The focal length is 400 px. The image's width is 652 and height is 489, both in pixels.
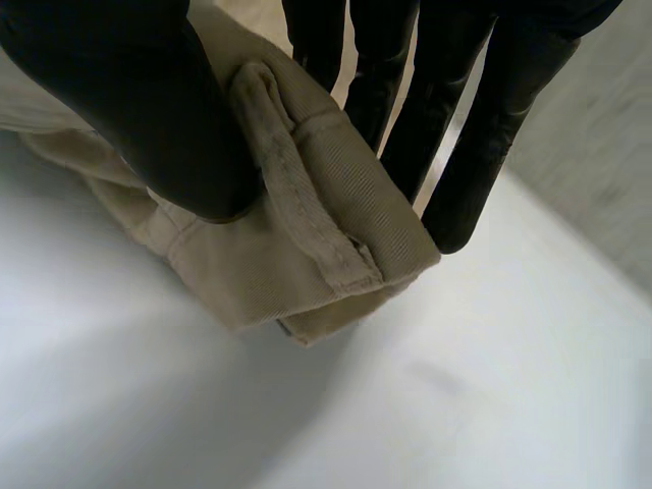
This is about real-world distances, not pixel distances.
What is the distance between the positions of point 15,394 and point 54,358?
17 mm

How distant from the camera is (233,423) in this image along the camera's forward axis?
0.168 metres

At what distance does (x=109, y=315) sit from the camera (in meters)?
0.172

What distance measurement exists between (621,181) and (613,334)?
0.841ft

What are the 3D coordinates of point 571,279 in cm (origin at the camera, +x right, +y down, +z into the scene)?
(30.4, 4.7, 48.7)

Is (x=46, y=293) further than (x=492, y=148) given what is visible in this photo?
Yes

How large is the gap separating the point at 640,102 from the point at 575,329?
14.31 inches

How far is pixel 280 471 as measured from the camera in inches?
6.44

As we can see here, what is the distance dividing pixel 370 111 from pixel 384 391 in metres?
0.152

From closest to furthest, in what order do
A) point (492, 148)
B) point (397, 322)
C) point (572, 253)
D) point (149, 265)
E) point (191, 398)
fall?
point (492, 148)
point (191, 398)
point (149, 265)
point (397, 322)
point (572, 253)

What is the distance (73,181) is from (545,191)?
64.8cm

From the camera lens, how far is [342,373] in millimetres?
214

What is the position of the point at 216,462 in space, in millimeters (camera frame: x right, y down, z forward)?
(-41, 86, 155)

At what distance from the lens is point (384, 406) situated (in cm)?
21.2

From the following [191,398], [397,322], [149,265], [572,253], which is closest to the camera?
[191,398]

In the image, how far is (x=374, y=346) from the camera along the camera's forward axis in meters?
0.239

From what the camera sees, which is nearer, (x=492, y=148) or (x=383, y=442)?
(x=492, y=148)

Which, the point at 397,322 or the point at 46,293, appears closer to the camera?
the point at 46,293

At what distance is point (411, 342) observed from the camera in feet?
0.845

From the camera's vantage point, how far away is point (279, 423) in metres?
0.178

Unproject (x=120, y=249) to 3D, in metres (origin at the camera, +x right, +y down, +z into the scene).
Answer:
(-0.097, 0.004, 0.193)

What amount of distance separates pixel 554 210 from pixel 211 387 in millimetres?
628

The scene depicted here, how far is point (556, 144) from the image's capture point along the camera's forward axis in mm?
613
